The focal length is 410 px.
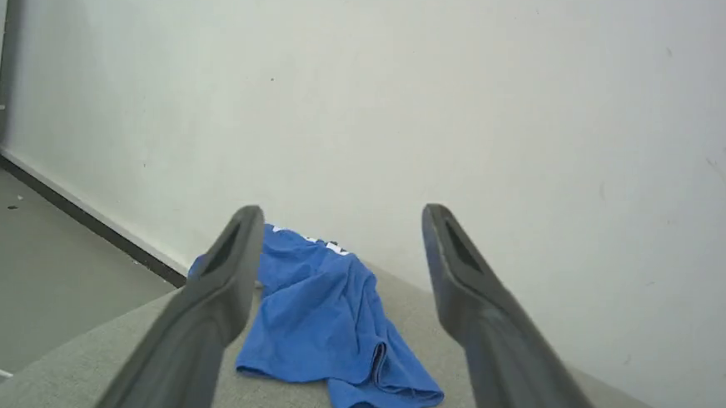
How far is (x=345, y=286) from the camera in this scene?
17.84 inches

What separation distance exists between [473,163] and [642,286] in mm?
312

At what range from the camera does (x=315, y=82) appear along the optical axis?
0.790m

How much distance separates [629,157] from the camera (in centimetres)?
61.2

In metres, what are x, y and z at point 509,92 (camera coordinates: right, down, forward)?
(0.237, -0.181, 0.659)

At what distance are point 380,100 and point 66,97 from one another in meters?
0.941

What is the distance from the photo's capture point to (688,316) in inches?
24.60

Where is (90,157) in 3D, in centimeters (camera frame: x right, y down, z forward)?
(-75.2, -12.5, 111.2)

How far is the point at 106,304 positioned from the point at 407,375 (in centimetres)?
83.3

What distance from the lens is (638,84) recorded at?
586 mm

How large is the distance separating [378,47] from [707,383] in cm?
74.2

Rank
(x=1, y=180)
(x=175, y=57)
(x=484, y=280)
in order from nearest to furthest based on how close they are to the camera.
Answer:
(x=484, y=280), (x=175, y=57), (x=1, y=180)

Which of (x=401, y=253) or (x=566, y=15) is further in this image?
(x=401, y=253)

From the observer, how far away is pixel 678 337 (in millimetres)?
636

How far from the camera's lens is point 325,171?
0.821m

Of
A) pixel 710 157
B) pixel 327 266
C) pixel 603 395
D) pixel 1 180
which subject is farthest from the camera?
pixel 1 180

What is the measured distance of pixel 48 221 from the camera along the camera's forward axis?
1.169 m

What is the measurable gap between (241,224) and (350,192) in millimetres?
720

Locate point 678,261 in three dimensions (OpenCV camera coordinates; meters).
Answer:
(0.465, 0.086, 0.615)

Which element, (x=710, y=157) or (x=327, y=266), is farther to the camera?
(x=710, y=157)

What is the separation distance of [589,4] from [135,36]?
97.7 centimetres

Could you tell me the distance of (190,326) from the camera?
71 millimetres

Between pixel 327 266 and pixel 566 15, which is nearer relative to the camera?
pixel 327 266
